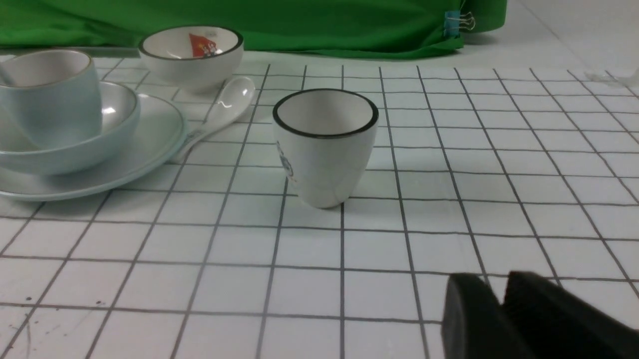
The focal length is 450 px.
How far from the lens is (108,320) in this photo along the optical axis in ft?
0.895

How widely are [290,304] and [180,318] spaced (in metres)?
0.066

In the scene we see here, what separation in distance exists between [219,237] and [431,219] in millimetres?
160

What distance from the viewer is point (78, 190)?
1.107ft

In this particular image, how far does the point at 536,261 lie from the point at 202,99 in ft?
1.218

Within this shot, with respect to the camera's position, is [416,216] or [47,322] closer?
[47,322]

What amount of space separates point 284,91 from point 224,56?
0.080m

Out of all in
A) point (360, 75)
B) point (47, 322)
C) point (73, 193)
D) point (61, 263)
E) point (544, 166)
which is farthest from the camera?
point (360, 75)

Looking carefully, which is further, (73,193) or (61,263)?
(73,193)

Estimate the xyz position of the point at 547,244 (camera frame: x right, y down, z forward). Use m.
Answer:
(0.157, 0.041, 0.328)

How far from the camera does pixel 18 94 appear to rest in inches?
12.78

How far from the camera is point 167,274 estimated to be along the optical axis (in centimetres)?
30.2

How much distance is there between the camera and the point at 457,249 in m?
0.324

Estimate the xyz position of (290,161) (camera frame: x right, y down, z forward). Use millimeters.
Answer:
(-27, -19, 321)

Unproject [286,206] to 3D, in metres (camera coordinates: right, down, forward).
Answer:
(-0.034, 0.015, 0.359)

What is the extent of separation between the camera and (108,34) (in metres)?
0.612

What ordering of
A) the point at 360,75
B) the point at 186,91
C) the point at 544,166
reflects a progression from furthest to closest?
the point at 360,75, the point at 186,91, the point at 544,166

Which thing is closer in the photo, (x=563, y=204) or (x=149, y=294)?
(x=149, y=294)

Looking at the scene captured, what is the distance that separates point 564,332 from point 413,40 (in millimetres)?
572

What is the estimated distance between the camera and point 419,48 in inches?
24.04

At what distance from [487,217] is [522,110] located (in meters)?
0.195

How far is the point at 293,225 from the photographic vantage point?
34.2cm

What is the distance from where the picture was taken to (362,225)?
343mm
